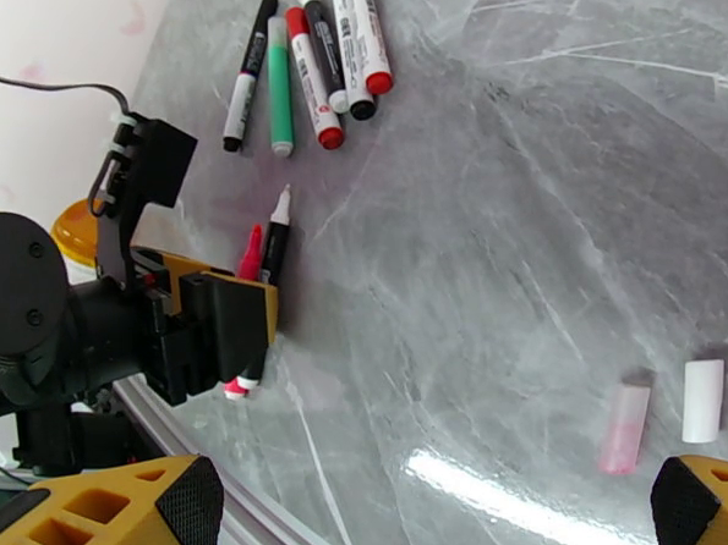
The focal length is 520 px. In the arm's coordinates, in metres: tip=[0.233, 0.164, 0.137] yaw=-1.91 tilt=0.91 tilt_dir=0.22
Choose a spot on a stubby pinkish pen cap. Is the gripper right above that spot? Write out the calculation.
Stubby pinkish pen cap: at (629, 406)
Spot straight below the gripper: (615, 424)
Offset right in the picture ≈ 0.006 m
Offset up in the picture ≈ 0.007 m
Picture right, in the arm's axes = (cos(yaw), sin(yaw)) = (cos(-1.91), sin(-1.91)) = (-0.333, -0.943)
Picture up, in the arm's axes = (-sin(yaw), cos(yaw)) = (0.943, -0.333)
Move = offset right · picture right + offset up · picture up = 0.006 · (-0.333, -0.943) + 0.007 · (0.943, -0.333) = (0.005, -0.008) m
New position = tip + move = (0.233, 0.164) + (0.005, -0.008) = (0.238, 0.156) m
Length of the move = √(0.005² + (-0.008)²) = 0.009 m
Lined up (within 0.02 m)? 0.009 < 0.02, so yes
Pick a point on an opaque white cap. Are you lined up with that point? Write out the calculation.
Opaque white cap: at (704, 375)
Spot straight below the gripper: (615, 424)
Offset right in the picture ≈ 0.036 m
Offset up in the picture ≈ 0.017 m
Picture right, in the arm's axes = (cos(yaw), sin(yaw)) = (cos(-1.91), sin(-1.91)) = (-0.333, -0.943)
Picture up, in the arm's axes = (-sin(yaw), cos(yaw)) = (0.943, -0.333)
Move = offset right · picture right + offset up · picture up = 0.036 · (-0.333, -0.943) + 0.017 · (0.943, -0.333) = (0.004, -0.040) m
New position = tip + move = (0.233, 0.164) + (0.004, -0.040) = (0.237, 0.124) m
Length of the move = √(0.004² + (-0.040)²) = 0.040 m
Lined up (within 0.02 m)? 0.040 ≥ 0.02, so no
